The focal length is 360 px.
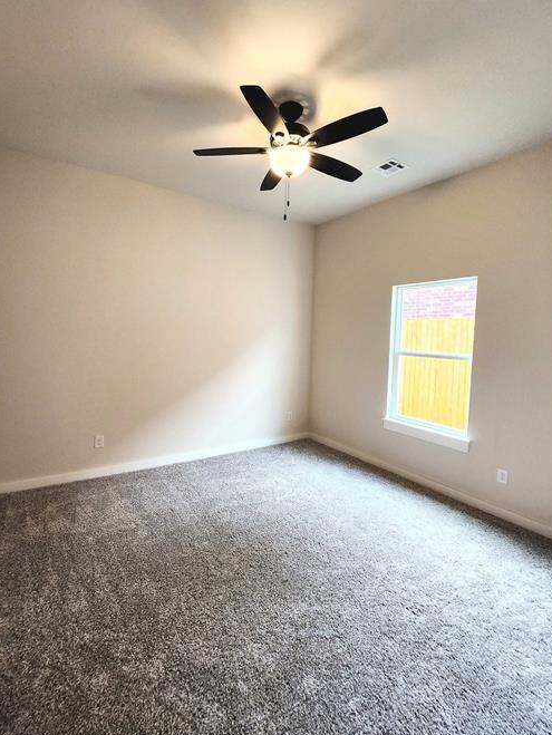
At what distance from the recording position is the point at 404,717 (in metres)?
1.41

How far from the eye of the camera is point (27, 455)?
10.1 ft

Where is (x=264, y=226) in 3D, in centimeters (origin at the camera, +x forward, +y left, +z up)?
(426, 14, 169)

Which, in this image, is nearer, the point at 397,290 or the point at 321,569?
the point at 321,569

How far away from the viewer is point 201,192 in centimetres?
361

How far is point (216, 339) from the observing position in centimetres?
405

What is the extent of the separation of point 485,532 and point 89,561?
2719mm

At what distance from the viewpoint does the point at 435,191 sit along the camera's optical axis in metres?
3.33

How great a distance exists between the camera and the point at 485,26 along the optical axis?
5.34 feet

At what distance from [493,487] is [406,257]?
2.21 meters

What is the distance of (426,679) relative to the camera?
5.15 ft

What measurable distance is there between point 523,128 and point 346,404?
2924 mm

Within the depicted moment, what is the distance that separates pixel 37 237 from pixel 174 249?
1203 millimetres

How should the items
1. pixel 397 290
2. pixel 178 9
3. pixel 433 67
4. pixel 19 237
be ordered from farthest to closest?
pixel 397 290 > pixel 19 237 > pixel 433 67 > pixel 178 9

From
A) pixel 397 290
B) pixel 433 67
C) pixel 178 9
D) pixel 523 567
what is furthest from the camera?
pixel 397 290

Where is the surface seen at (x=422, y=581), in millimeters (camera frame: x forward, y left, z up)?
(2178, -846, -1240)

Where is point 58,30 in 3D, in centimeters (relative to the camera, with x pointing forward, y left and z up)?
(166, 105, 163)

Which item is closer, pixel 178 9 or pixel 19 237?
pixel 178 9

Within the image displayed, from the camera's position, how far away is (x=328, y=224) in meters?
4.50

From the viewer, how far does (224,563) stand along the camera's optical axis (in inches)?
88.8

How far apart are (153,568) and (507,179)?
3.76m

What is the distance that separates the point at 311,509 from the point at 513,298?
2.30 meters

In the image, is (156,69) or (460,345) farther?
(460,345)
